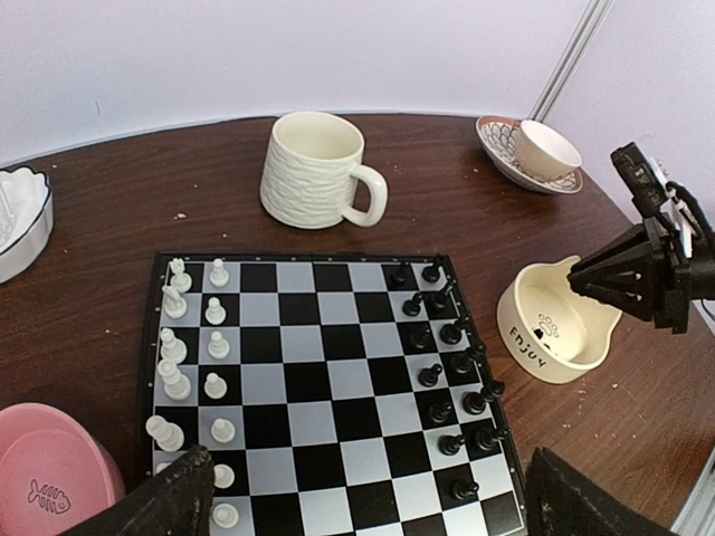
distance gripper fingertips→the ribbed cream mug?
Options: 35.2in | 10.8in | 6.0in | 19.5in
10.8in

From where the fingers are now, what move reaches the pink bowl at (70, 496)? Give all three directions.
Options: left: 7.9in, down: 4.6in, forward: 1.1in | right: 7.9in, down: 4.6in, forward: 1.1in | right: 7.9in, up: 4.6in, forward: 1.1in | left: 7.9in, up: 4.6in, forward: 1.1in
left: 7.9in, down: 4.6in, forward: 1.1in

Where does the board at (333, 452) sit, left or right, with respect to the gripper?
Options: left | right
left

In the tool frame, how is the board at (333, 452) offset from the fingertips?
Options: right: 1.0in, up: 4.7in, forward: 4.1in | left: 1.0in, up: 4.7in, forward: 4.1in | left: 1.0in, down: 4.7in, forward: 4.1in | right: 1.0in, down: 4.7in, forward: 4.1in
left: 1.0in, down: 4.7in, forward: 4.1in

